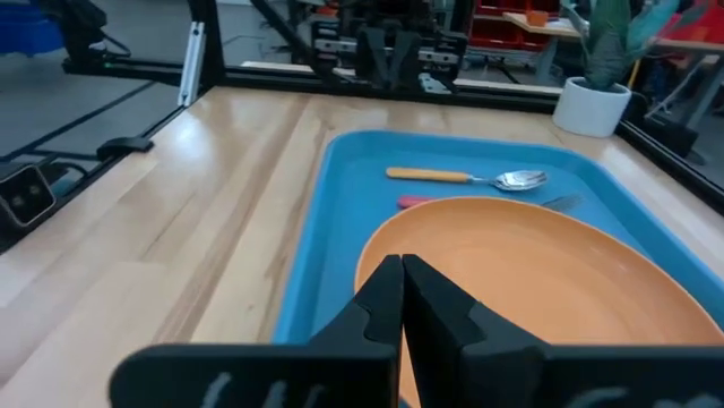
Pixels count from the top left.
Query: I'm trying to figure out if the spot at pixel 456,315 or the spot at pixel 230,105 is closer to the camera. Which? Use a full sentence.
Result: For the spot at pixel 456,315 versus the spot at pixel 230,105, closer to the camera is the spot at pixel 456,315.
